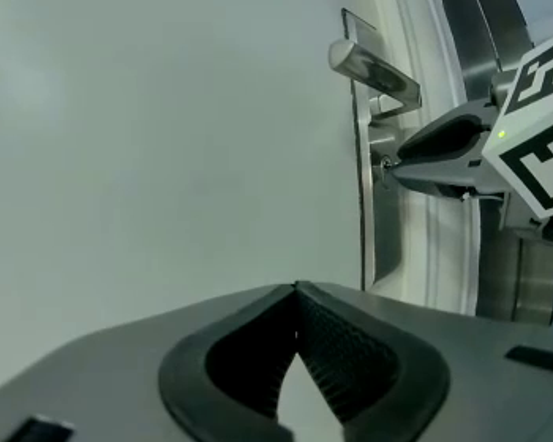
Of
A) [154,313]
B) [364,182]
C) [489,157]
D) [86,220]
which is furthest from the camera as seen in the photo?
[364,182]

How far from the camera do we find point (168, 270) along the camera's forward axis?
0.485 feet

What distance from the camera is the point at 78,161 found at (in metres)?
0.112

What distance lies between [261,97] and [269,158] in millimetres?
50

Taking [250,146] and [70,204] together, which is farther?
[250,146]

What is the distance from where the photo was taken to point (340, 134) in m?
0.217

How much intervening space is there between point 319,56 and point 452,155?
15.7cm

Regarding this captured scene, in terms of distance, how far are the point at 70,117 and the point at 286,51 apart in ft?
0.578

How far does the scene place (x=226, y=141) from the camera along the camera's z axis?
0.524 feet

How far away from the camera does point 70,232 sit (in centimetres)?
11.5

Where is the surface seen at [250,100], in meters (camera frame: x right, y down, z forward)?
(-0.021, -0.091, 0.165)

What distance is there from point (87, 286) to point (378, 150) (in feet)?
0.888

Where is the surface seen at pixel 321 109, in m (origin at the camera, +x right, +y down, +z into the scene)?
(0.042, -0.103, 0.202)

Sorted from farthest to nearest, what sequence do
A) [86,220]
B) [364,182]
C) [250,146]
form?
[364,182] > [250,146] > [86,220]

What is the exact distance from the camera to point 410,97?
0.176 m

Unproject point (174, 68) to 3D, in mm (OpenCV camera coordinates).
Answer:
(-71, -100, 133)

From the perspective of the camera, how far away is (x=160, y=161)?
138 millimetres

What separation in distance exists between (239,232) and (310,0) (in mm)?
248

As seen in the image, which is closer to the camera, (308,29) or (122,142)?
(122,142)

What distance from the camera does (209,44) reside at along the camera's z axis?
142mm

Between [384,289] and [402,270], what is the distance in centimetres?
3.8

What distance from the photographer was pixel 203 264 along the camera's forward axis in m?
0.159

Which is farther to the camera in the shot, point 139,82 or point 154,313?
point 154,313
